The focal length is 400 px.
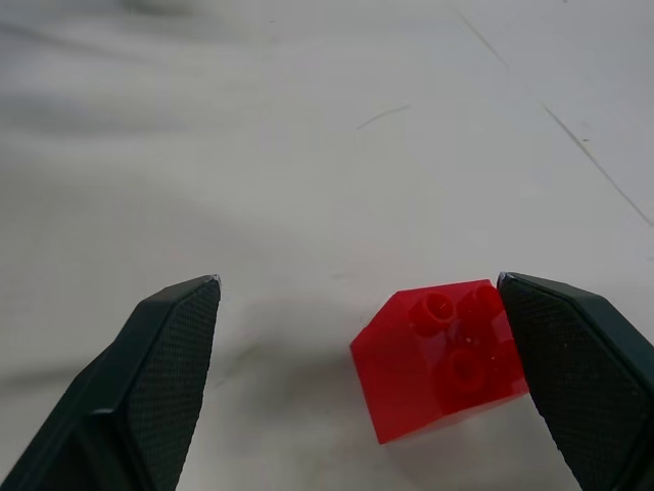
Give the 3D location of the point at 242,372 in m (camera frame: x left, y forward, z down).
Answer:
(0.023, 0.117, 0.037)

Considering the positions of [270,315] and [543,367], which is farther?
[270,315]

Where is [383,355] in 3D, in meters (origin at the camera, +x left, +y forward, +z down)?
(-0.016, 0.105, 0.029)

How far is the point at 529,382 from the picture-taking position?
0.086 meters

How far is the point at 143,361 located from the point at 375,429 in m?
0.074

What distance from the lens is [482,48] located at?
0.233m

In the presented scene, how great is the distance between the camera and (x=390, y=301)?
100 mm

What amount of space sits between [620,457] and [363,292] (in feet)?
0.276

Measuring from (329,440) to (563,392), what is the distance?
0.202 ft

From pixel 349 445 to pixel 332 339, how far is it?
0.101ft

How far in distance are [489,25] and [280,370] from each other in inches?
9.68

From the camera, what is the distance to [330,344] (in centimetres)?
12.6

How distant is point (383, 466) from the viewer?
10.7 cm

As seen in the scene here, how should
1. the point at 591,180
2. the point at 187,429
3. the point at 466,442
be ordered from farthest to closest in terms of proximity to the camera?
the point at 591,180
the point at 466,442
the point at 187,429

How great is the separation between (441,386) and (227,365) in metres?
0.062

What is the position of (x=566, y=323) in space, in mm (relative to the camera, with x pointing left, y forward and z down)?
(-45, 73, 14)

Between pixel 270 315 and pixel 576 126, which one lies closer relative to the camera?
pixel 270 315

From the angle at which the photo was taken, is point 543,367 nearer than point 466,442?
Yes

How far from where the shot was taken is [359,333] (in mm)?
120

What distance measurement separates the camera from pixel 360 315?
0.434 feet

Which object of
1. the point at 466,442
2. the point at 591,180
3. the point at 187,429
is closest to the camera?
the point at 187,429

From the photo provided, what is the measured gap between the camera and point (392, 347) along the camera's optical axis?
10.0cm

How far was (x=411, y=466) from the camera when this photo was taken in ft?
0.350
